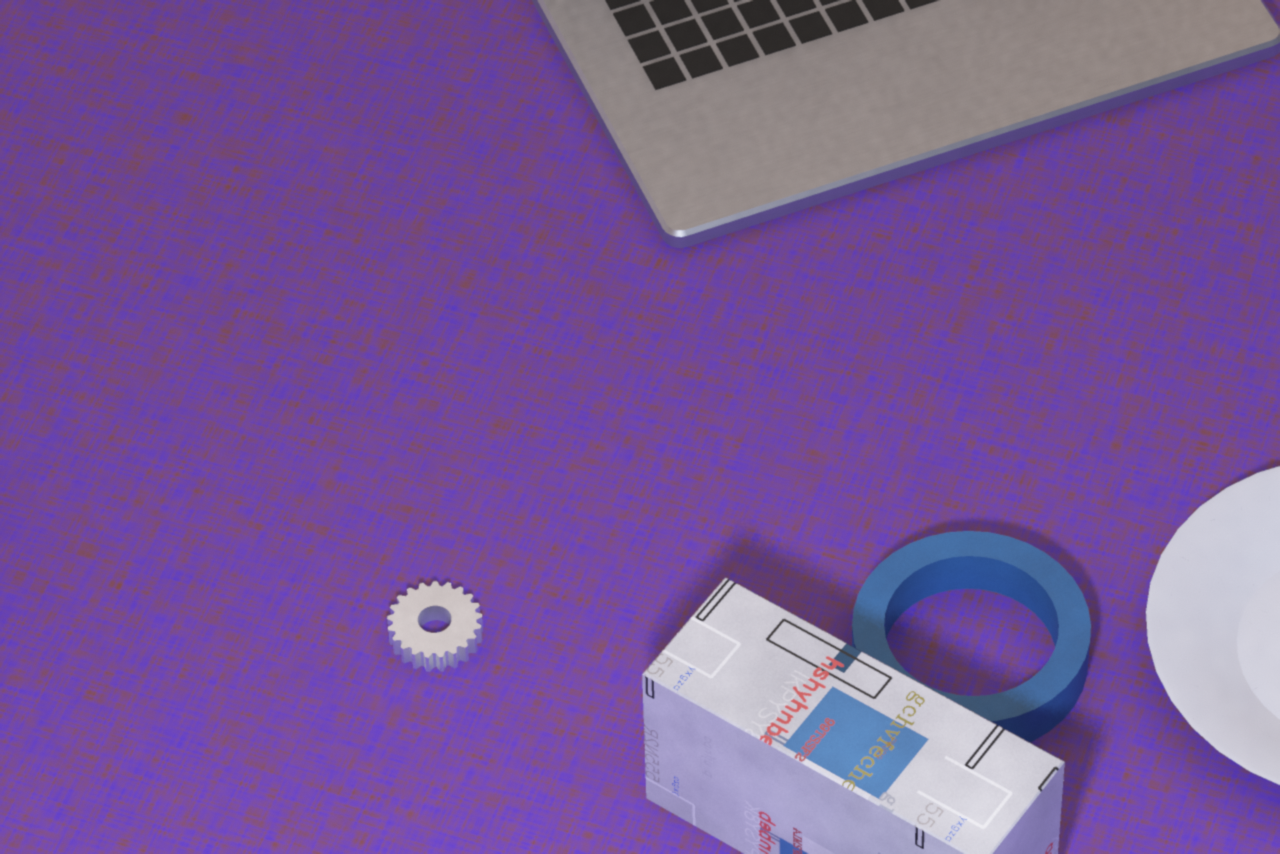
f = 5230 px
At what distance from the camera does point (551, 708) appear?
About 7.5 ft from the camera.
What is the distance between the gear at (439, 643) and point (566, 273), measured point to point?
I'd say 0.7 ft.
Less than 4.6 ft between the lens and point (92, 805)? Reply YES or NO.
NO
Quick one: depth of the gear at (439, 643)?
About 7.5 ft.
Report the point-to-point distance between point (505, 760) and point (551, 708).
It comes to 0.1 ft.
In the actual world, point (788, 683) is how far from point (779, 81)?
It comes to 1.4 ft.
